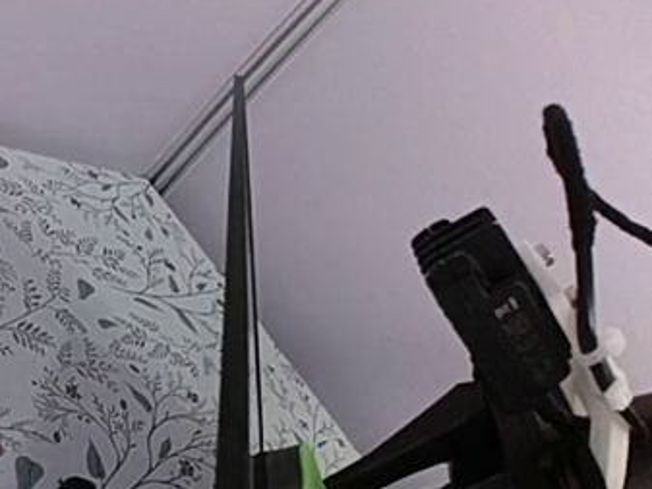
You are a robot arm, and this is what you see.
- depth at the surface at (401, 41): 81.3 cm
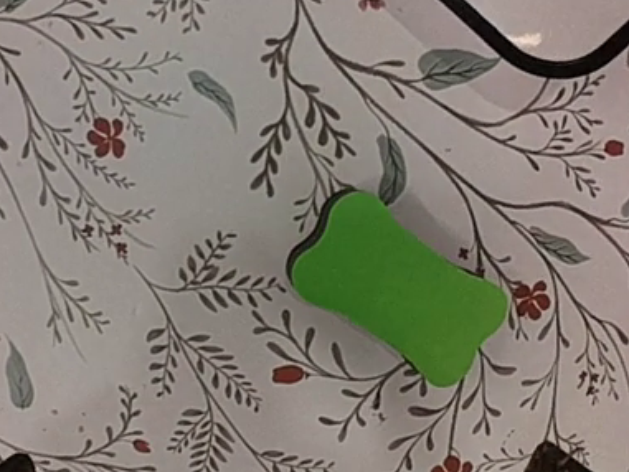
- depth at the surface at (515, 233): 19.7 cm
